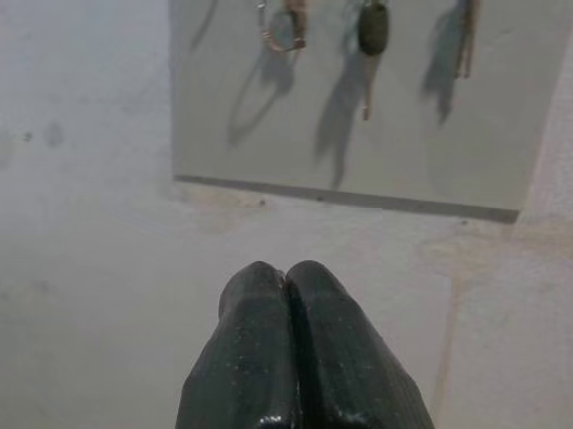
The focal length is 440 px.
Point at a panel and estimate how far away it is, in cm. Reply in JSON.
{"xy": [373, 120], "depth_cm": 33.4}
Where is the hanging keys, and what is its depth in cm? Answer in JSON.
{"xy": [369, 31], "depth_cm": 30.4}
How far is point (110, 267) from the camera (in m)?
0.500
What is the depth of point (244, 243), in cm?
42.3
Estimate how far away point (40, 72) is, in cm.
44.4
